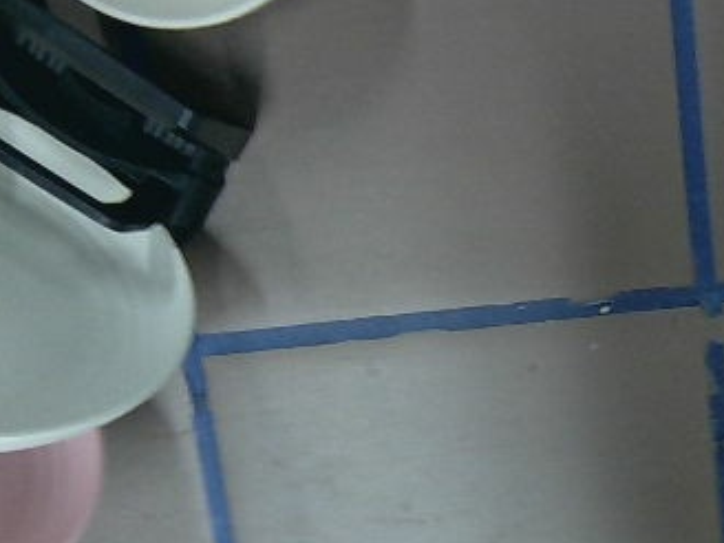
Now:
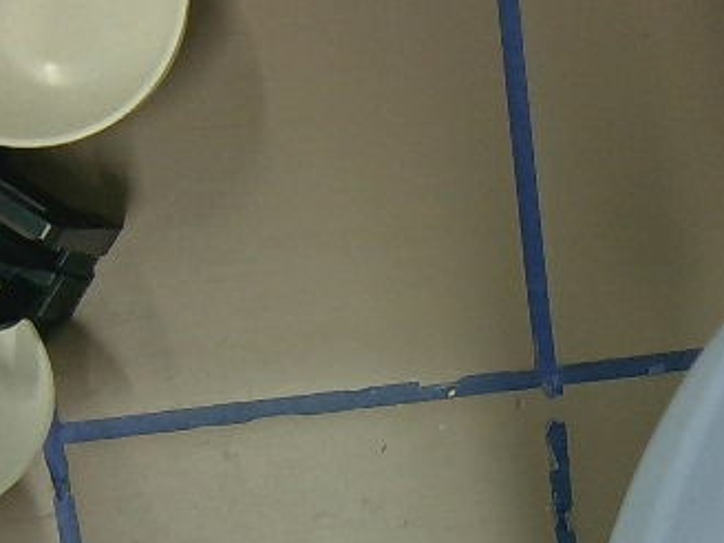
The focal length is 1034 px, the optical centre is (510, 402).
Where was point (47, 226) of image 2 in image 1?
[187, 112]
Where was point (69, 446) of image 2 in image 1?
[208, 359]
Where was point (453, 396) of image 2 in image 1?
[607, 313]
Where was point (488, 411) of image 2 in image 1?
[644, 330]
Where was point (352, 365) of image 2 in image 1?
[500, 273]
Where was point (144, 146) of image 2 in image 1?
[280, 42]
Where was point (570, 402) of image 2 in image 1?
out of view
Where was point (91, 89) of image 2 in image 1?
out of view
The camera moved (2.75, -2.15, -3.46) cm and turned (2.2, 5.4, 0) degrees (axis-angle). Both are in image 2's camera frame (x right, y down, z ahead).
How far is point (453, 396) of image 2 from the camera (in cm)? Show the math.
Same point in image 1: (607, 313)
Lens distortion: small
Without the rotation = (607, 313) rotated by (-2.2, -5.4, 0) degrees = (509, 353)
Parallax in x = 509 - 453 = 56 px
Pixels from centre = 509 - 510 = -1 px
Depth = (focal length · move right - pixels from centre · move ahead) / parallax = (1034 · 2.75 - (-1) · (-3.46)) / 56 = (2843.5 - 3.46) / 56 = 2840.04 / 56 = 50.7 cm
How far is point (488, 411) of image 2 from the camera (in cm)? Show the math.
Same point in image 1: (644, 330)
Lens distortion: small
Without the rotation = (644, 330) rotated by (-2.2, -5.4, 0) degrees = (546, 370)
Parallax in x = 546 - 488 = 58 px
Pixels from centre = 546 - 510 = 36 px
Depth = (focal length · move right - pixels from centre · move ahead) / parallax = (1034 · 2.75 - 36 · (-3.46)) / 58 = (2843.5 - (-124.56)) / 58 = 2968.06 / 58 = 51.2 cm
